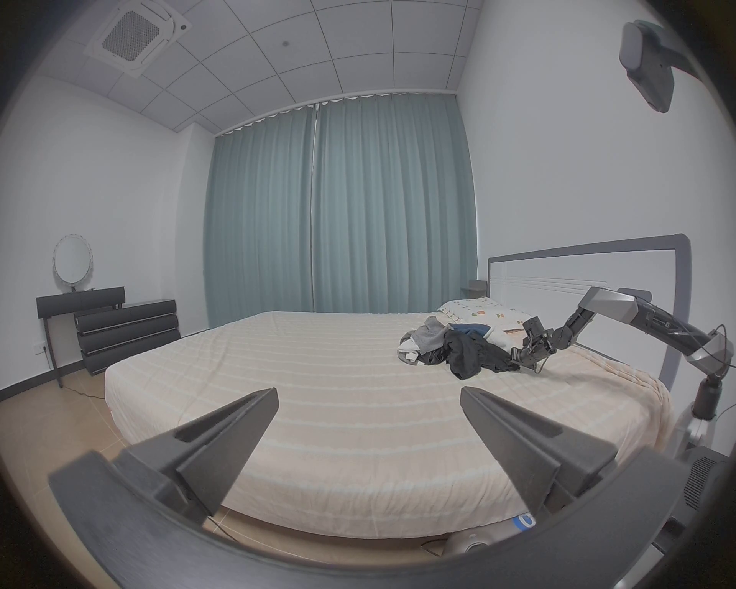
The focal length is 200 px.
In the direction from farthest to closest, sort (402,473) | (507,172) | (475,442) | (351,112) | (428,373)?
(351,112)
(507,172)
(428,373)
(475,442)
(402,473)

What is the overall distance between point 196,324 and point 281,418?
8.854 ft

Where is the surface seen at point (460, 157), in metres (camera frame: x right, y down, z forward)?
(0.984, -1.441, 1.725)

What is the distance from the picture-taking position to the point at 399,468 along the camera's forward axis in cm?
27.7

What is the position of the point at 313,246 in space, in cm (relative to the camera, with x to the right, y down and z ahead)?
(-55.4, -49.9, 201.3)

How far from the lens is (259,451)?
0.299 m

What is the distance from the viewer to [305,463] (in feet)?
0.942

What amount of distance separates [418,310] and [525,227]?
1205mm

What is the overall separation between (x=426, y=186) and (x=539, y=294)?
1485 millimetres

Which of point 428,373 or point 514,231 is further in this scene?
point 514,231

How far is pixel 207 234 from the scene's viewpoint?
2.180m

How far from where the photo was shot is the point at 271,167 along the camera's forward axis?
6.502 feet

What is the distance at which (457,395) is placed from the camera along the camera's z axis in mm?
483

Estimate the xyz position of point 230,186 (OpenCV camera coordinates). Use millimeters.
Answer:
(-1757, -1392, 2073)

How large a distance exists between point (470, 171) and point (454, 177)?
0.683 ft

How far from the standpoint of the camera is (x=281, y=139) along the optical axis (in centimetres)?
192.8

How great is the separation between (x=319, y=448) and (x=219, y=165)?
10.979ft

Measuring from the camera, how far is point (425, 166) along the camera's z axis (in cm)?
179.4

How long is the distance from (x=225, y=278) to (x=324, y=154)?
1909 mm

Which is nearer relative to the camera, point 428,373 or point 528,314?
point 428,373

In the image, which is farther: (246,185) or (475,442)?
(246,185)

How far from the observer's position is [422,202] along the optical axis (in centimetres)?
184.0

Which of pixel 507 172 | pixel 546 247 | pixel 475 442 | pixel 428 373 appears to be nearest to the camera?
pixel 475 442
